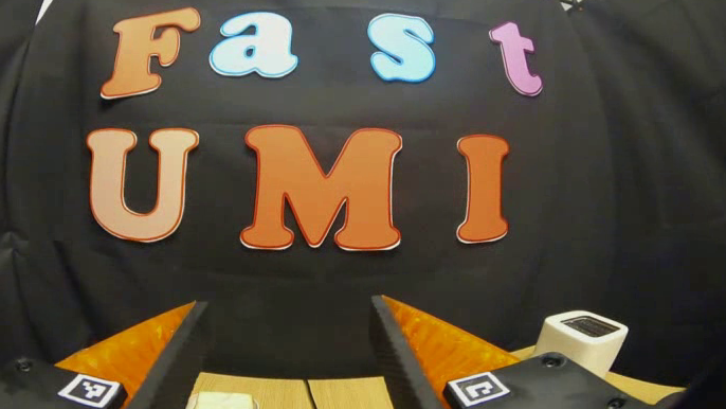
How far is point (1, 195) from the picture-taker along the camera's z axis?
466 mm

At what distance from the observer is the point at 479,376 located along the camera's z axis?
0.288ft

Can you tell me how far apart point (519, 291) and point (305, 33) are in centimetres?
90.8

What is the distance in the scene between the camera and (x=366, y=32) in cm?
76.2

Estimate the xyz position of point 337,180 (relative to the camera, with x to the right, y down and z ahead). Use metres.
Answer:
(-0.053, -0.056, 0.701)

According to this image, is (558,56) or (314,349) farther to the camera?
(558,56)

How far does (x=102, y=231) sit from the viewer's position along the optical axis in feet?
2.010

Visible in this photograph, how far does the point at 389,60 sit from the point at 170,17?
0.615 metres

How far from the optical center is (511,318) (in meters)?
0.758

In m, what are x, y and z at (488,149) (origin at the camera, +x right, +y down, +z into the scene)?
(0.308, -0.134, 0.773)

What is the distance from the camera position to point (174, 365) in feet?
0.296

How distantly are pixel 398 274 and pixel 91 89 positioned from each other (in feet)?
3.012

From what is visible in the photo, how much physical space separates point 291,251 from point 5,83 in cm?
93.2

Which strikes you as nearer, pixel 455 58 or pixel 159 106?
pixel 159 106

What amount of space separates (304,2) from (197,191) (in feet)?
2.088

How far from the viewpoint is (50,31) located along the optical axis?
54.6 centimetres

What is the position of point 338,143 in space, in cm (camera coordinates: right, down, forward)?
(-5.1, -14.6, 71.1)

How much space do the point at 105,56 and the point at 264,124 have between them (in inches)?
20.79

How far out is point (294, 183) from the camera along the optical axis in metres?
0.686

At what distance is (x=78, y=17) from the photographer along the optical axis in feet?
1.985

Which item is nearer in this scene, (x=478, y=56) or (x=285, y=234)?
(x=285, y=234)
